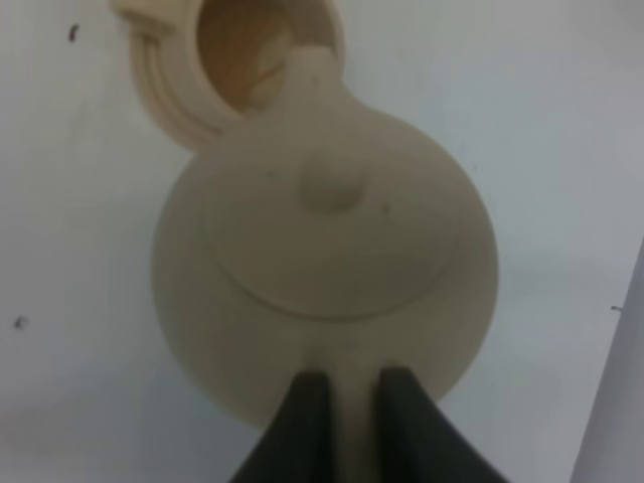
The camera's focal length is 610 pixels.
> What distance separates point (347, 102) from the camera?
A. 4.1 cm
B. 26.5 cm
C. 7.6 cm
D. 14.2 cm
B. 26.5 cm
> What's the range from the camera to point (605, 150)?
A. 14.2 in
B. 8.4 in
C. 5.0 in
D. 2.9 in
A. 14.2 in
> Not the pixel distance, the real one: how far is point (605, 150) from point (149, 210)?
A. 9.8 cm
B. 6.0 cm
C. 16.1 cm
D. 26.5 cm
D. 26.5 cm
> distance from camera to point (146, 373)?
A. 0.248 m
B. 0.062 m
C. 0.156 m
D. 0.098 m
A. 0.248 m
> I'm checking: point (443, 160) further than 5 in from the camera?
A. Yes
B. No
A. Yes
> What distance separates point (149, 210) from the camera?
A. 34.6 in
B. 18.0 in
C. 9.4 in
C. 9.4 in
